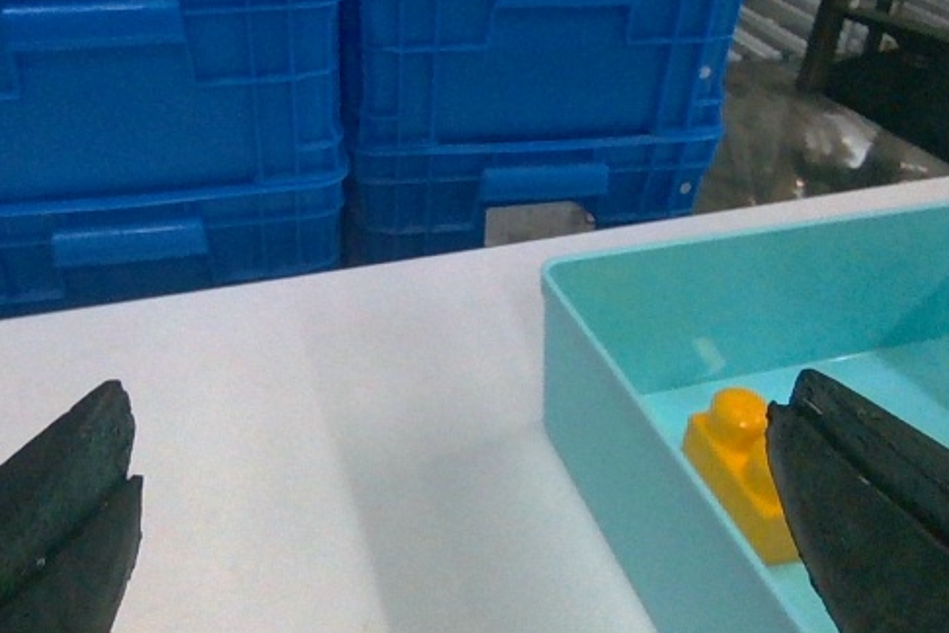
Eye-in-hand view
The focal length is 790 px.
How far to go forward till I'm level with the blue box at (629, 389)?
Something like 15.5 cm.
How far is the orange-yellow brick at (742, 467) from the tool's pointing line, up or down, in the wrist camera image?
Roughly 20.1 cm down.
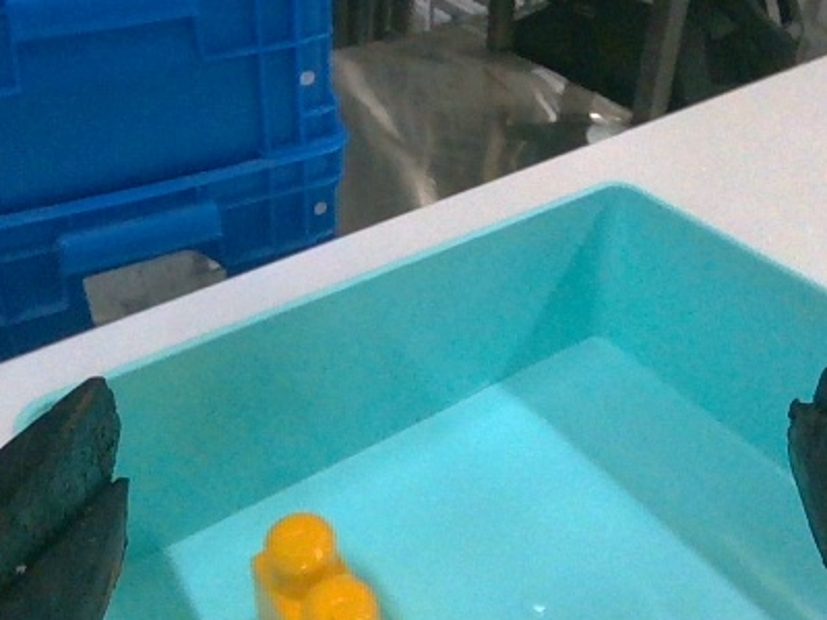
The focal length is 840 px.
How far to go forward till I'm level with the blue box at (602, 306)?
Something like 30.0 cm.
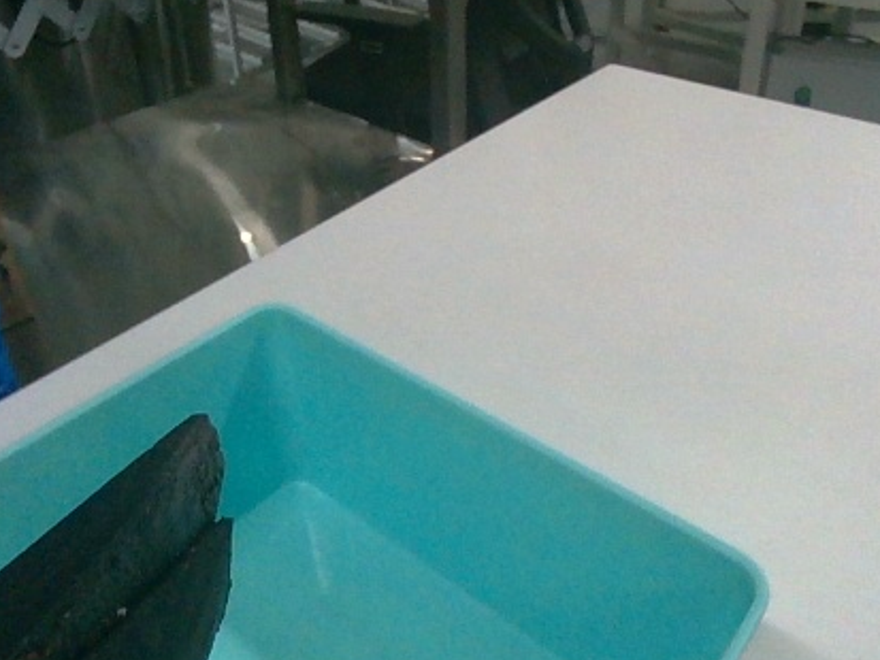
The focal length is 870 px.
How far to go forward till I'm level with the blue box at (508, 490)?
Something like 15.0 cm.
